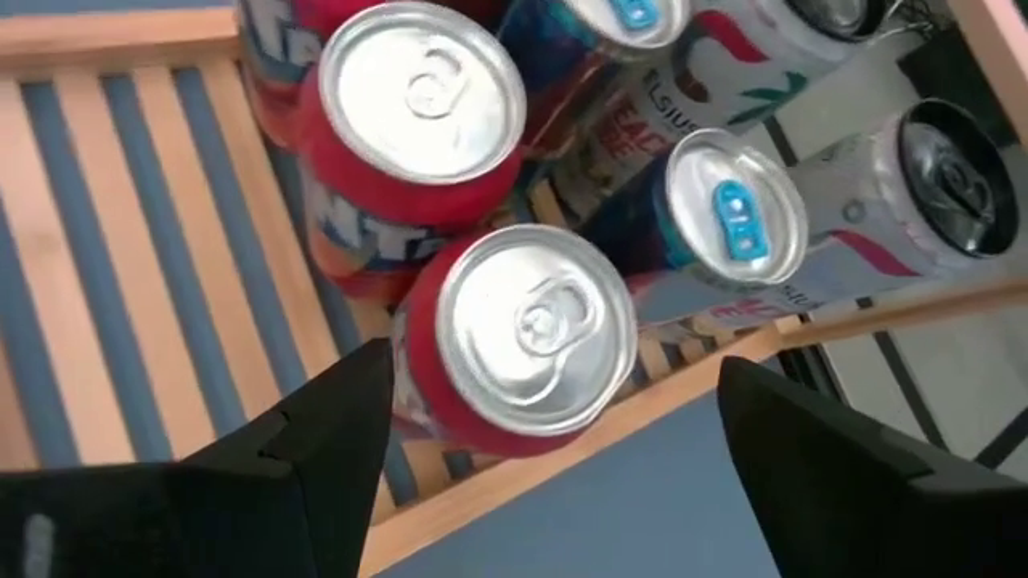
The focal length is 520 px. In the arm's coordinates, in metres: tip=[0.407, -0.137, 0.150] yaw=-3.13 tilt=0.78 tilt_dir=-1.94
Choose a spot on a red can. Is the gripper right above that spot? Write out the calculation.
Red can: at (518, 331)
Where the gripper would land: (538, 392)
Gap right in the image ≈ -0.006 m
Gap up in the image ≈ 0.014 m
Image right, in the arm's axes = (cos(yaw), sin(yaw)) = (cos(-3.13), sin(-3.13)) = (-1.000, -0.012)
Image up, in the arm's axes = (-sin(yaw), cos(yaw)) = (0.012, -1.000)
Move = gap right * image right + gap up * image up = -0.006 * (-1.000, -0.012) + 0.014 * (0.012, -1.000) = (0.006, -0.014) m
Target = tip + move = (0.407, -0.137) + (0.006, -0.014) = (0.413, -0.151) m
Distance to move = sqrt(0.006^2 + (-0.014)^2) = 0.015 m
Lined up (within 0.02 m)? 0.015 < 0.02, so yes
